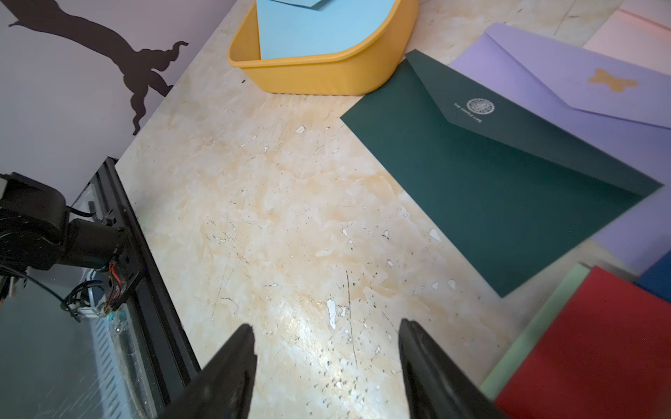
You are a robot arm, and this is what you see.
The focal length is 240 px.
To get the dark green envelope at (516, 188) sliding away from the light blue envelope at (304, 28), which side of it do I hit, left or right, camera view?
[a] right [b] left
b
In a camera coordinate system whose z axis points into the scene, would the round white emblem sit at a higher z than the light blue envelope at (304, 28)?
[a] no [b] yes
a
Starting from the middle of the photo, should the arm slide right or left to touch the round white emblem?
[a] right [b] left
a
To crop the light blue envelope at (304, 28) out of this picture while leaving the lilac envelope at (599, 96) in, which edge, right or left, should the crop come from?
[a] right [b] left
b
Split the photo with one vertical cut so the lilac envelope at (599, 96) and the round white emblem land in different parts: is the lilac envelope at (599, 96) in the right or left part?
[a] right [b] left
a
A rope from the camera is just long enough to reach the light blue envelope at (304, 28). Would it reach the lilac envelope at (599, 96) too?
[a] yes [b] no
a
